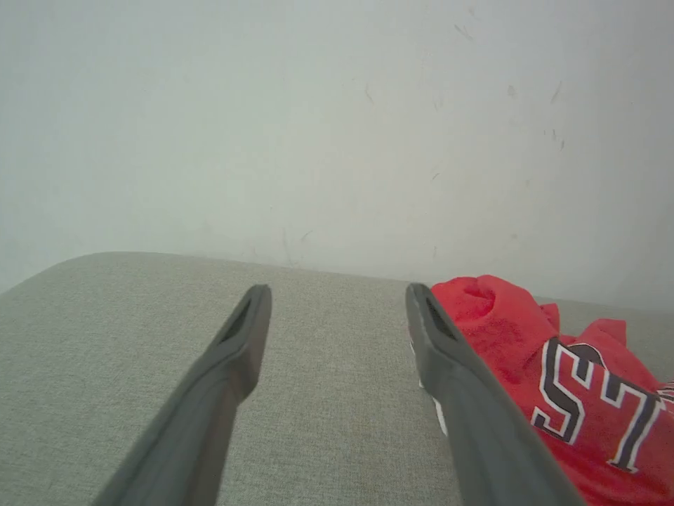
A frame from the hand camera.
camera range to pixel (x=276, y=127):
52.2 cm
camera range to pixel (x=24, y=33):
48.3 cm
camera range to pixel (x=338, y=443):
23.0 cm
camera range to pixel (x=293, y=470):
21.4 cm
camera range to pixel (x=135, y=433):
23.2 cm
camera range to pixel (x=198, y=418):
6.3 cm
